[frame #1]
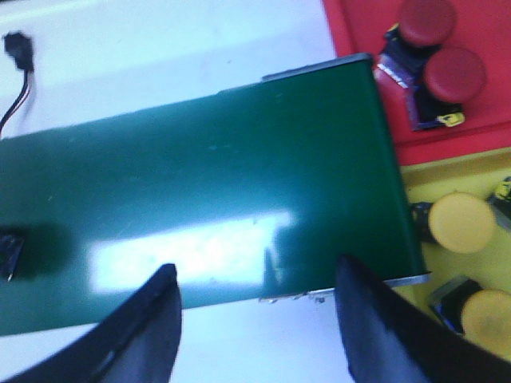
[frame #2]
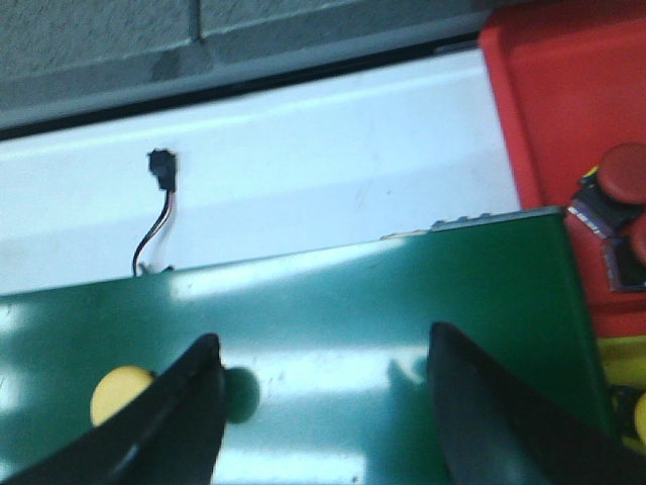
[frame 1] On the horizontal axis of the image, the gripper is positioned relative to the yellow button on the left.
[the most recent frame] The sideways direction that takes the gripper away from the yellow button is right.
